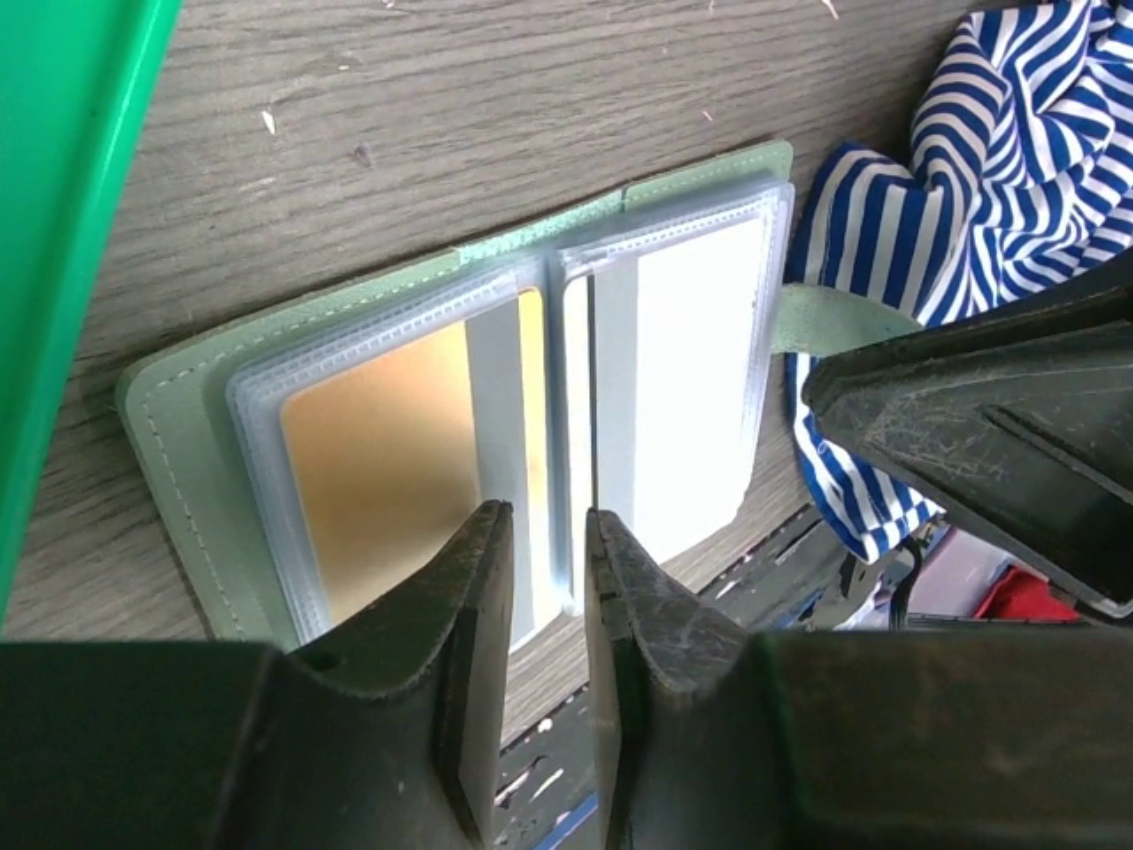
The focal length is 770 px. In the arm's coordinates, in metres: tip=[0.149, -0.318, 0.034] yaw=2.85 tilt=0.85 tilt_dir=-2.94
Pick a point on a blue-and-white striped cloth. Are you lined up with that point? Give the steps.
Blue-and-white striped cloth: pixel (1061, 110)
Spot straight below the gripper: (500, 495)
Error right in the image: about 0.220 m
Error up in the image: about 0.060 m
Image right, in the arm's axes = (cos(yaw), sin(yaw)) = (cos(2.85), sin(2.85)) = (-0.958, 0.287)
Image up, in the arm's axes = (-sin(yaw), cos(yaw)) = (-0.287, -0.958)
Move = error right * image right + error up * image up = 0.220 * (-0.958, 0.287) + 0.060 * (-0.287, -0.958) = (-0.228, 0.006) m
Target = tip + move = (0.149, -0.318) + (-0.228, 0.006) = (-0.079, -0.312) m
Length of the move = sqrt((-0.228)^2 + 0.006^2) = 0.228 m
Lined up (within 0.02 m)? 0.228 >= 0.02, so no
